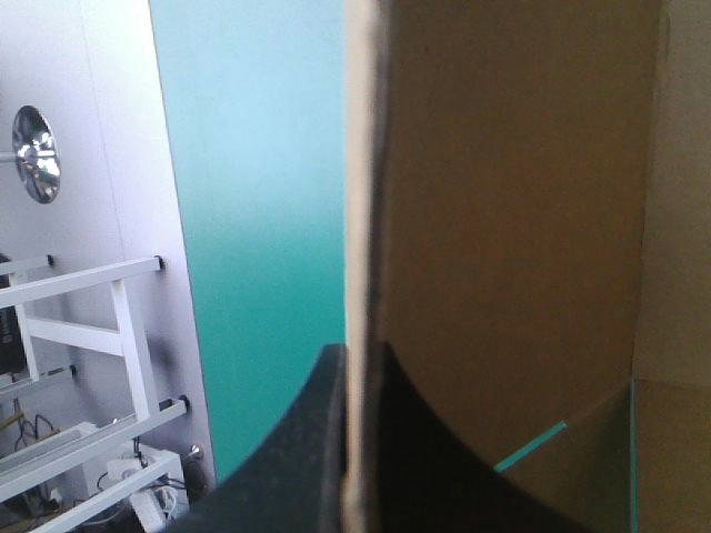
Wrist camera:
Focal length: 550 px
Of point 130,253 and point 472,485, which sits deeper in the scene?
point 130,253

Give an estimate of the distance between point 44,96 and point 130,253. Give it in mm. A rough figure will do. Spell it out.
eight hundred three millimetres

What's the z-distance of point 309,249 from the camera (mm)? A rough figure will do. Spell it out.
four hundred fifty-five millimetres

